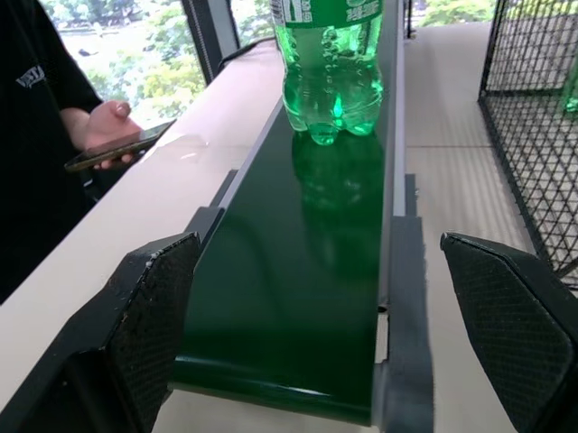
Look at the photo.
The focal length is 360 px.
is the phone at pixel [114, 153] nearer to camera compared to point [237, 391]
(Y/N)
N
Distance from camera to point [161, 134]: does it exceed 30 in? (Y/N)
N
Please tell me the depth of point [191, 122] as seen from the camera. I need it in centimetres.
49.3 cm
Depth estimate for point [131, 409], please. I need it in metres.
0.061 m
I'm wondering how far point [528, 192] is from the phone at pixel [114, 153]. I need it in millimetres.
493 mm
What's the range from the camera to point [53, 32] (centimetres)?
60.6 cm
